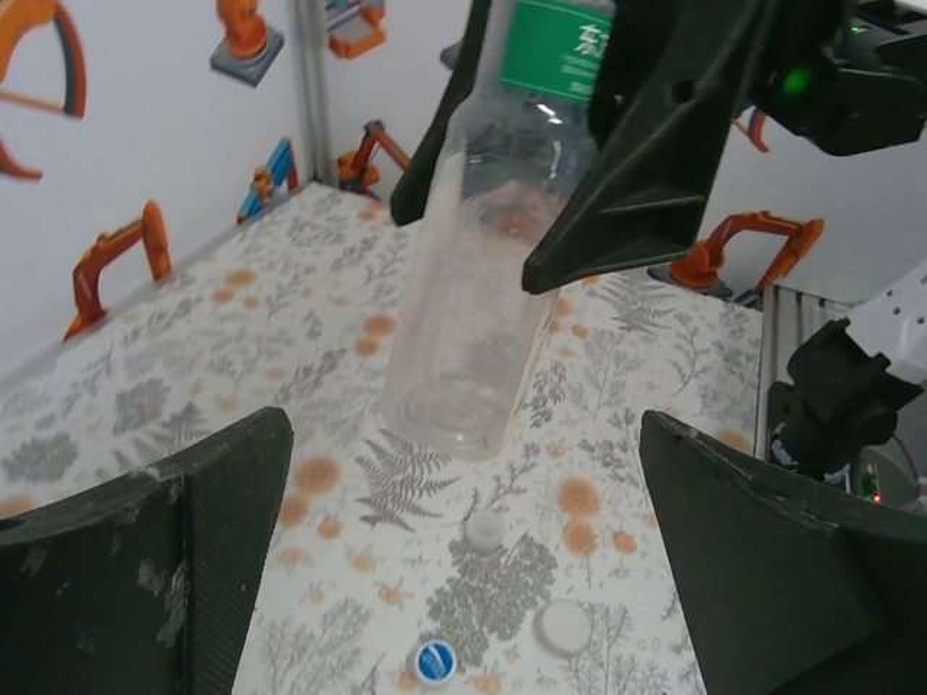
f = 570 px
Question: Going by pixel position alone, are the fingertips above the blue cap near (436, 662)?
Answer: Yes.

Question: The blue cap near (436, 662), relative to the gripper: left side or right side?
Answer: Hmm, left.

